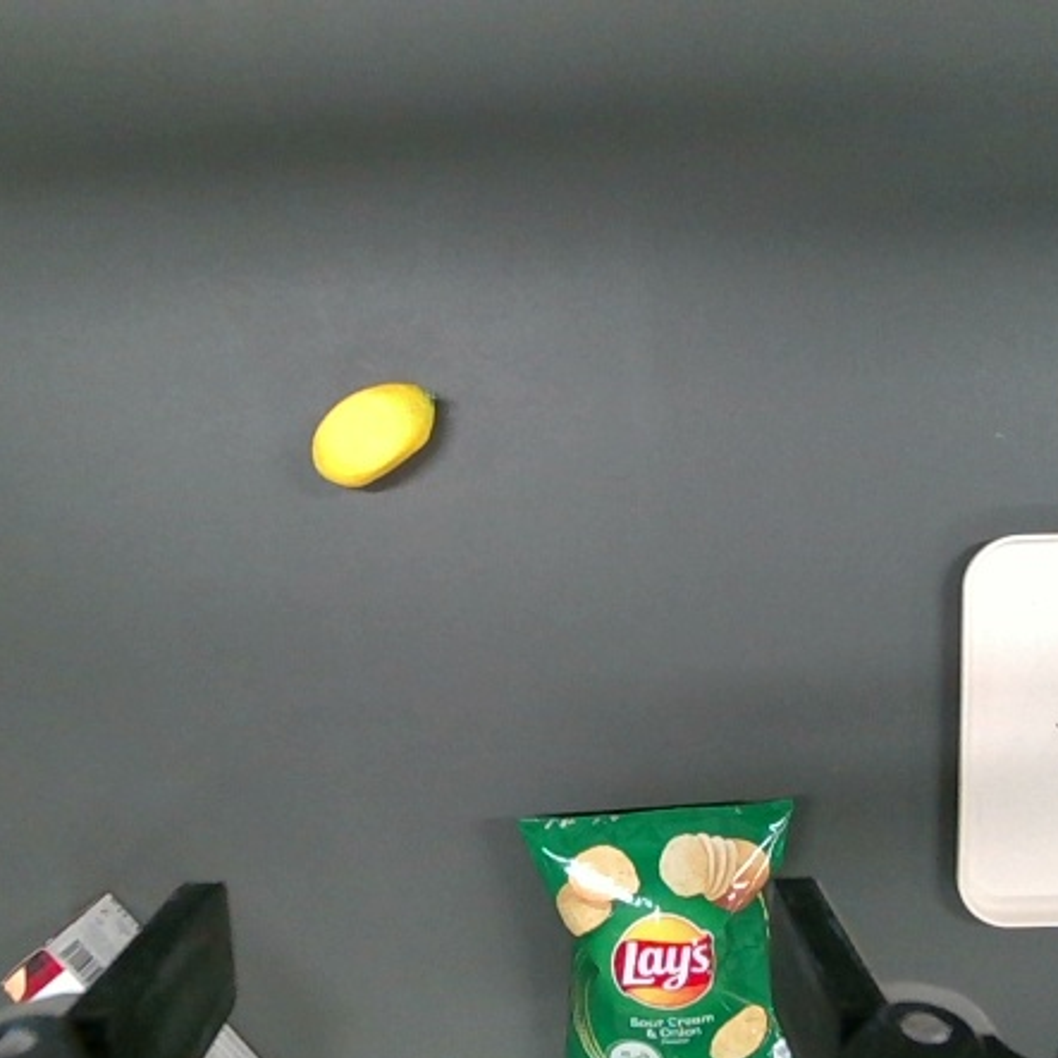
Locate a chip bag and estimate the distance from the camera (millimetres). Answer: <669, 939>, 550 mm
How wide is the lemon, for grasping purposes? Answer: 52 mm, roughly.
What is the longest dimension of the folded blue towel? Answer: I can't find the folded blue towel in this picture.
